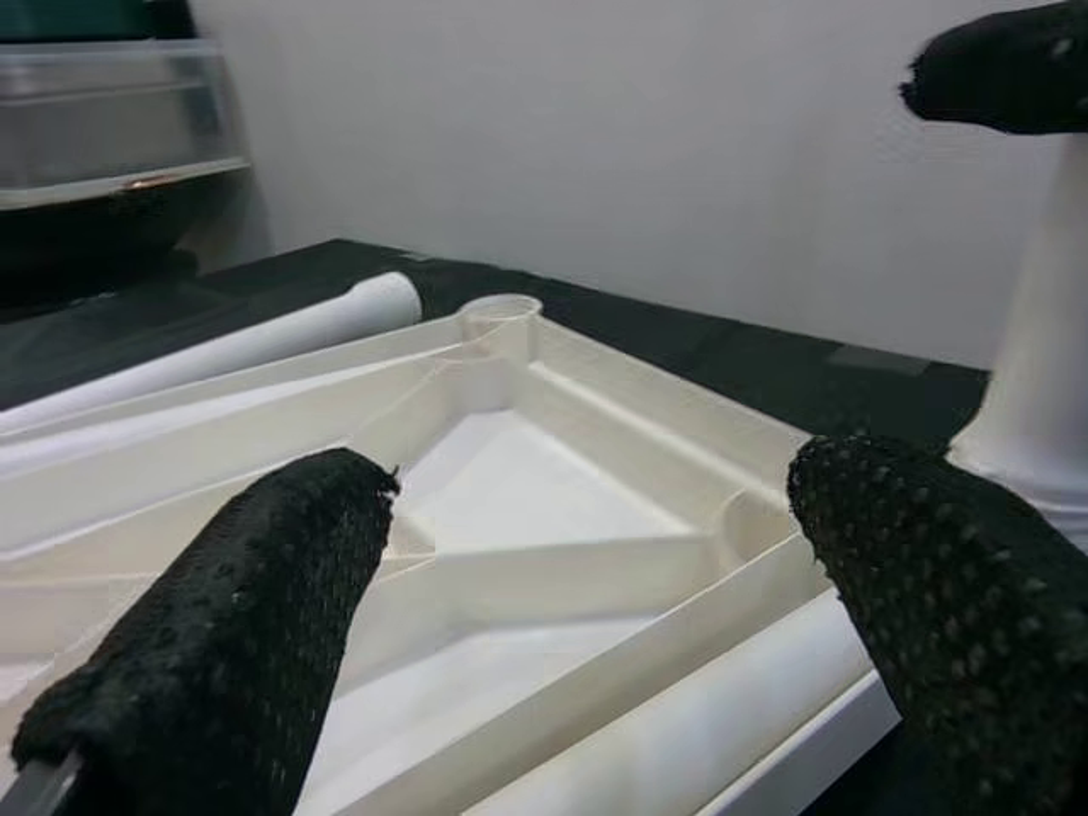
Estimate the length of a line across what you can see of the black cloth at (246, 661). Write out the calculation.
True span ≈ 2.3 cm
Opposite edges: (159, 578), (319, 731)
Span in pixels = √((319 − 159)² + (731 − 578)²) = 221 px
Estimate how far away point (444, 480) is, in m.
0.298
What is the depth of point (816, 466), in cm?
9.7
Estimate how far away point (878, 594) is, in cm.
7.9
